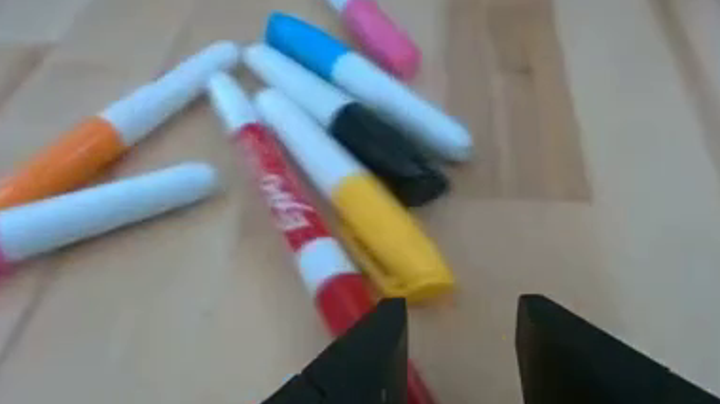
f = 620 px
### Swinging the camera to the right, is the orange cap at (90, 146) lost from view earlier or later than the middle of the current shot?
Earlier.

### If the camera panned right, would the white barrel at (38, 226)'s distance from the centre of the view grow?
Yes.

### From the camera's view, to which side is the white barrel displaced from the gripper, left or right?
Left.

